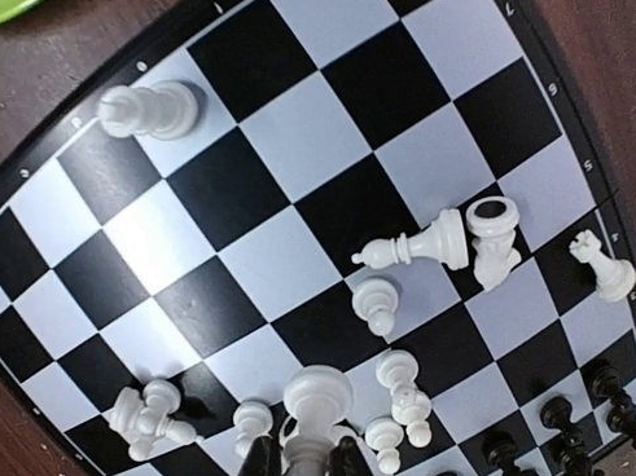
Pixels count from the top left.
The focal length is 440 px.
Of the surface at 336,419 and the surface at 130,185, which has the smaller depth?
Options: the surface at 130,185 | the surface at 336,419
the surface at 336,419

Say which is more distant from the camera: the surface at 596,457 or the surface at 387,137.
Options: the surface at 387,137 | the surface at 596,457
the surface at 596,457

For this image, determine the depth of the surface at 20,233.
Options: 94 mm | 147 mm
147 mm

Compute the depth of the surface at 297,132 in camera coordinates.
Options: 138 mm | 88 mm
138 mm

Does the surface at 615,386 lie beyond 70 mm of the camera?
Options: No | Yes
Yes

